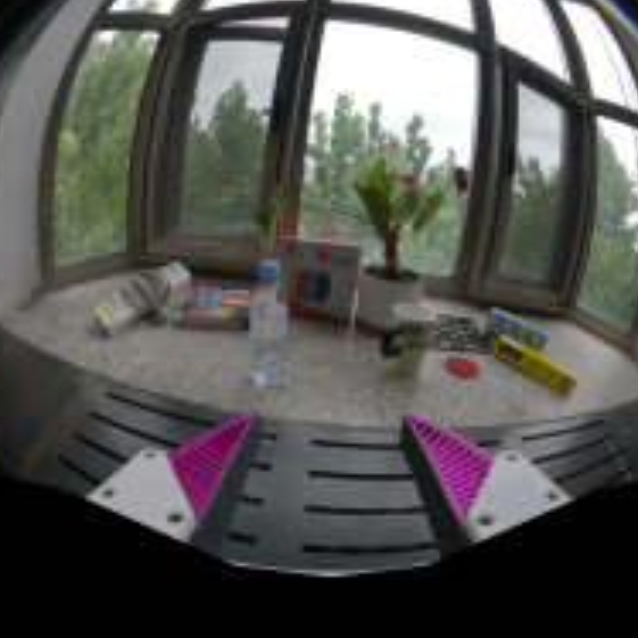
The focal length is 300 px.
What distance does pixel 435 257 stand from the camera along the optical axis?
109.1 cm

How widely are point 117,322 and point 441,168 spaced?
1.15m

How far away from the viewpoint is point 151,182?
2.975 ft

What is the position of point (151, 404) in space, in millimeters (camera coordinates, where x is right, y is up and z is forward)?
(-279, -144, 426)

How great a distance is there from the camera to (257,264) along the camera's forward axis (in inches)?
39.88

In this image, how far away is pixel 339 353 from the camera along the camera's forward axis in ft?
2.17

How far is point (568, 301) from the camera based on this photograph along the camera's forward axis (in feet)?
3.31

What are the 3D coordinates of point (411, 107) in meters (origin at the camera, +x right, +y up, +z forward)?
(0.332, 0.775, 0.854)

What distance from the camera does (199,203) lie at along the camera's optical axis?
986 mm

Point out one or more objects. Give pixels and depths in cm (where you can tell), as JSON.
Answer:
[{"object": "small dark cup", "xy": [407, 353], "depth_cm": 56.6}, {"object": "clear plastic water bottle", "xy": [271, 325]}, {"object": "stone window ledge", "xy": [155, 363]}, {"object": "pink box", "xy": [319, 278], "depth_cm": 76.8}]

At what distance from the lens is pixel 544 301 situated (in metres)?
1.00

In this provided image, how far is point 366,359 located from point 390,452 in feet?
0.88

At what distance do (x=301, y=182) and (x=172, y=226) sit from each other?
20.93 inches

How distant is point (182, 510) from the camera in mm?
68

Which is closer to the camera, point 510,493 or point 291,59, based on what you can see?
point 510,493

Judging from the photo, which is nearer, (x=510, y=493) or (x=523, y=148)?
(x=510, y=493)

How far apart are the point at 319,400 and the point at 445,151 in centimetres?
98.6

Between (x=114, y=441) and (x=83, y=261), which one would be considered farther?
(x=83, y=261)
